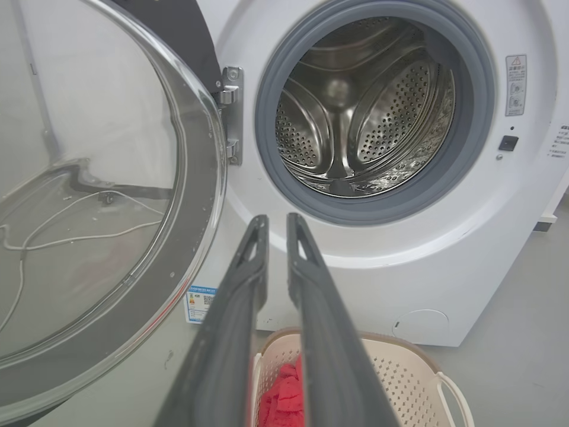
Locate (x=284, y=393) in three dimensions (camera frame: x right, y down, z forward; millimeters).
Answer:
(0, 272, 443)

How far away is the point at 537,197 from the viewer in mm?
446

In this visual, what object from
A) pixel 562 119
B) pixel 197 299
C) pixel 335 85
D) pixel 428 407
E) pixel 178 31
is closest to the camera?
pixel 178 31

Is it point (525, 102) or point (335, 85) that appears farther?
point (335, 85)

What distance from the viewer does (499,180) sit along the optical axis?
0.454 meters

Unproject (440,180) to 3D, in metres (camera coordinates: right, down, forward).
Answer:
(0.252, -0.053, 0.466)

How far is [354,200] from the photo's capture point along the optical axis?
52.7 cm

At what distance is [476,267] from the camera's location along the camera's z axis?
0.526 meters

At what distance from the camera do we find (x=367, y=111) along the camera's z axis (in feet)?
2.554

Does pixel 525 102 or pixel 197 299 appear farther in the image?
pixel 197 299

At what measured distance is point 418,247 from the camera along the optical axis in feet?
1.726

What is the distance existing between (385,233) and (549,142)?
0.271 m

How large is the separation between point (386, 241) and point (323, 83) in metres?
0.459

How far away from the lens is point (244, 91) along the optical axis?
1.353ft

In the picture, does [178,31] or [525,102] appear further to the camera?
[525,102]

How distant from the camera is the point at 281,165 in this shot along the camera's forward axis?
0.467 meters

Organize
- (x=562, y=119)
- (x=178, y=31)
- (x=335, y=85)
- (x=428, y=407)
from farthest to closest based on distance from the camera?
(x=335, y=85) > (x=428, y=407) > (x=562, y=119) > (x=178, y=31)

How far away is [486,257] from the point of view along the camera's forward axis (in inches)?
20.14

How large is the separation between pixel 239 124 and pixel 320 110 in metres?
0.411

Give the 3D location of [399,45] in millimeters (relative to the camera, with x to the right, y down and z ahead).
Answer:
(272, -396, 668)

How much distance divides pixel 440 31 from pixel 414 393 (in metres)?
0.562

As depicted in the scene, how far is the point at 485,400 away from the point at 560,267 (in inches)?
27.65

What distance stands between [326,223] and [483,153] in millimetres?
267
